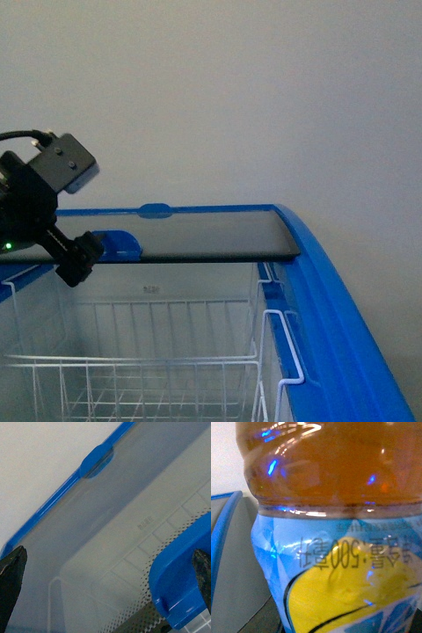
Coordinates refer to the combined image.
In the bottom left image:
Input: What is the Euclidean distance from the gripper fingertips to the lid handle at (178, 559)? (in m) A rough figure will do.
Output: Around 0.03 m.
